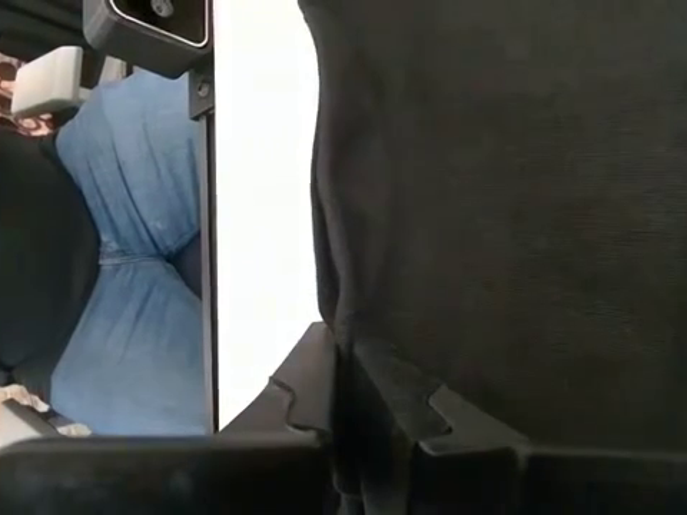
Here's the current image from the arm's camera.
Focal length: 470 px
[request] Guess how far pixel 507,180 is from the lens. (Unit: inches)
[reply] 4.9 in.
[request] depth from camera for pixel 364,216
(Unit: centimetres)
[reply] 13.4 cm.
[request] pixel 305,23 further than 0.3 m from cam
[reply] No.
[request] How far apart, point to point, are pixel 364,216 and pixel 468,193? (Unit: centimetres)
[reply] 2.9 cm.
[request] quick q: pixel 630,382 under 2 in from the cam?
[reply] No.
